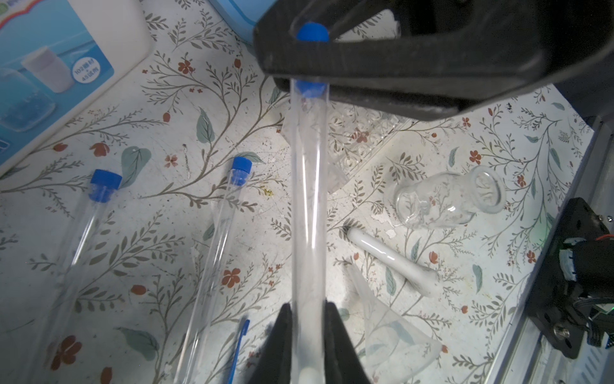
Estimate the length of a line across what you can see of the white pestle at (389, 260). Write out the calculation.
Physical size ≈ 9.1 cm
Edge pixels: (347, 237), (440, 289)
Size in the image = √((440 − 347)² + (289 − 237)²) = 107 px
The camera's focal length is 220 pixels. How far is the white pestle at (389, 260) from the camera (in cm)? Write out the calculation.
Depth = focal length × physical size ÷ size in the image = 220 × 9.1 ÷ 107 = 18.7 cm
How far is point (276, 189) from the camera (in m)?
0.20
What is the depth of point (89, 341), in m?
0.14
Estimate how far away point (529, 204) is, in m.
0.28
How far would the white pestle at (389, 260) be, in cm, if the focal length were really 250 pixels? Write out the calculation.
Depth = focal length × physical size ÷ size in the image = 250 × 9.1 ÷ 107 = 21.3 cm
